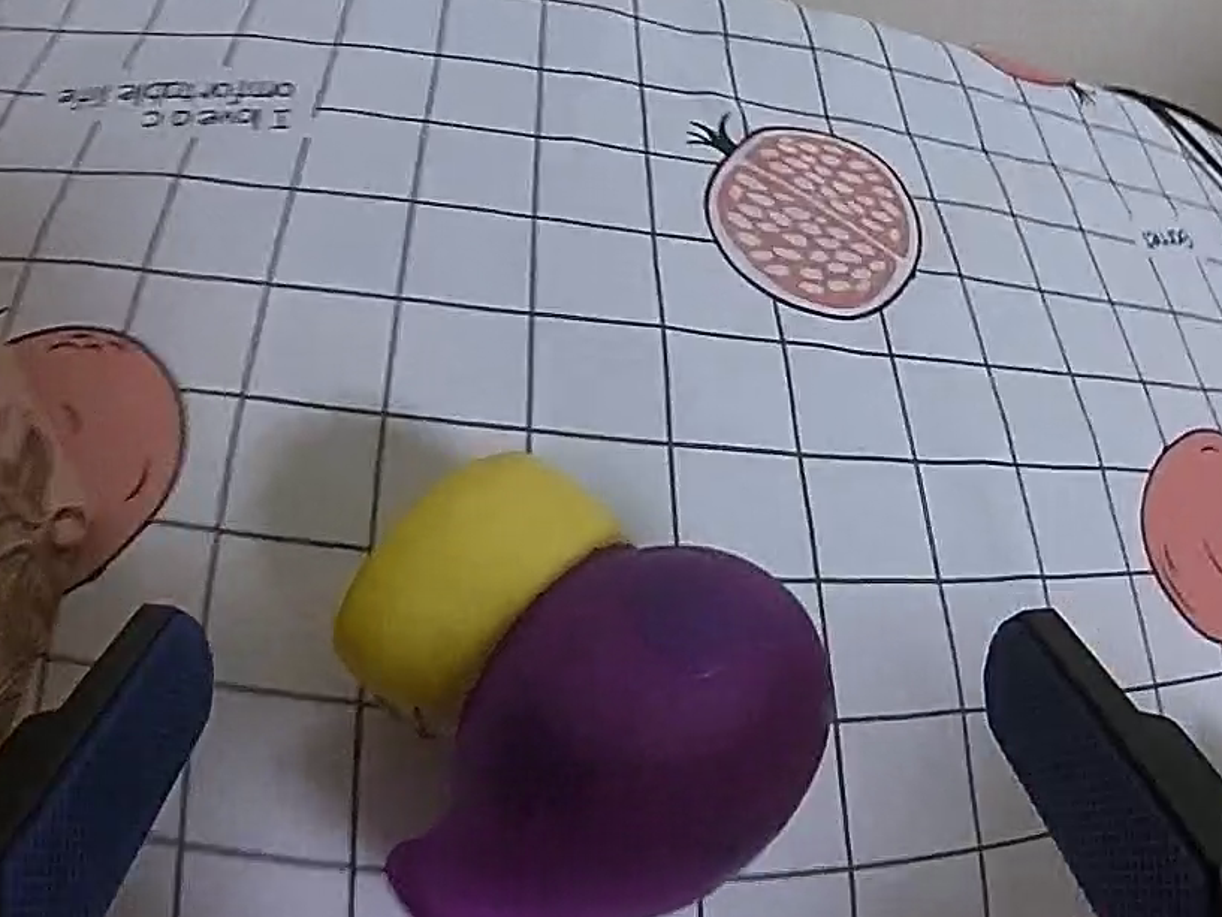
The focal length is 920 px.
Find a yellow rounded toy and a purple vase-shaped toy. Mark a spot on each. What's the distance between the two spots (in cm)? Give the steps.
Yellow rounded toy: pixel (468, 575), depth ≈ 11.9 cm
Purple vase-shaped toy: pixel (634, 732), depth ≈ 10.2 cm
Offset across the image ≈ 2.6 cm
Depth offset = 11.9 - 10.2 = 1.7 cm
Distance = sqrt(offset across the image^2 + depth offset^2) = sqrt(2.6^2 + 1.7^2) = 3.1 cm
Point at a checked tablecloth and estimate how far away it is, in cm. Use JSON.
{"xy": [536, 223], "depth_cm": 21.8}
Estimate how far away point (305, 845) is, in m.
0.130
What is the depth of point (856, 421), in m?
0.203
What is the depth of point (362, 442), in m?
0.176
